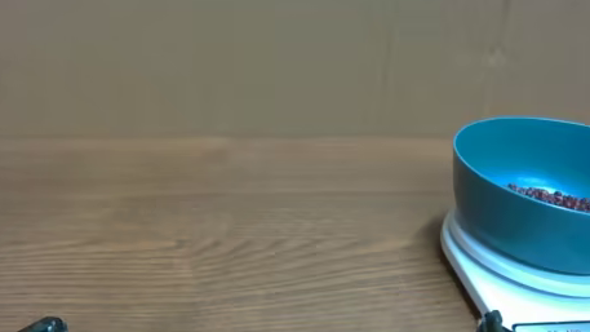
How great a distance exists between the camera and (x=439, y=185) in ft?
1.642

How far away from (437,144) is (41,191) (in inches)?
20.36

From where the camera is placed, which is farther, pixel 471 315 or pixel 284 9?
pixel 284 9

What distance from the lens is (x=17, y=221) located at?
415mm

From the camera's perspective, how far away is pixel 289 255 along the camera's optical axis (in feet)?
1.242

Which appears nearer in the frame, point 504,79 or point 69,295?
point 69,295

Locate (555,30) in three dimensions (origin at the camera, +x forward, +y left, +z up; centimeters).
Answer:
(58.3, -34.8, 18.0)

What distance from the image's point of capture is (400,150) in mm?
585

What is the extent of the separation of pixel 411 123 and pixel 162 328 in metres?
0.463

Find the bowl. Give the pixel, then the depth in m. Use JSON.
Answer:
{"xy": [566, 195], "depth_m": 0.390}

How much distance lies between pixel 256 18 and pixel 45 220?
35.0cm

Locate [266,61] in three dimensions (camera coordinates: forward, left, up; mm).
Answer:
(580, 39, 141)

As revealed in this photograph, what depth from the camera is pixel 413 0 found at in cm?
55.8

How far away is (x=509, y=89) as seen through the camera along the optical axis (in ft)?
2.021

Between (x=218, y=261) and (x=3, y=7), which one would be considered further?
(x=3, y=7)

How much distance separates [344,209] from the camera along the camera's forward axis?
1.473 ft

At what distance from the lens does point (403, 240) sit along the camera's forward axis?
1.317ft

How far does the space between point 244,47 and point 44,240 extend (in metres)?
0.342
